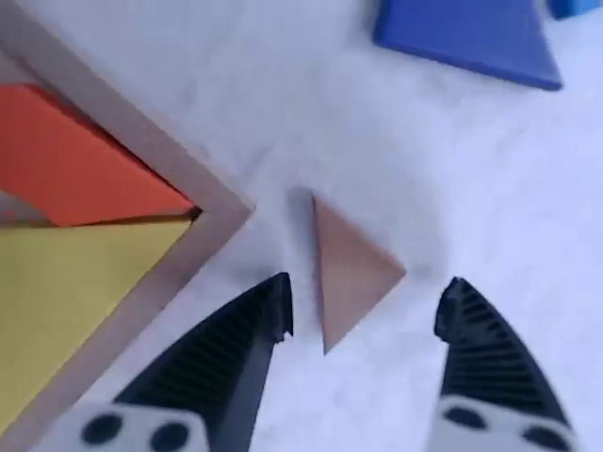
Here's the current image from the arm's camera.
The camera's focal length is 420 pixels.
Input: camera to the small tan triangle seen at [353, 268] distance pls
(in inches)
Output: 4.9 inches, roughly.
Input: Say the depth of the point at [363, 396]. (in inches)
Output: The camera is 5.5 inches from the point at [363, 396].
Input: Are the camera and the point at [468, 401] more than 1 inch apart? Write 1 for yes and 0 for no.
Output: 1
Input: Where along the depth axis is the point at [531, 327], counting from the camera, in inches?
Output: Depth: 5.3 inches.
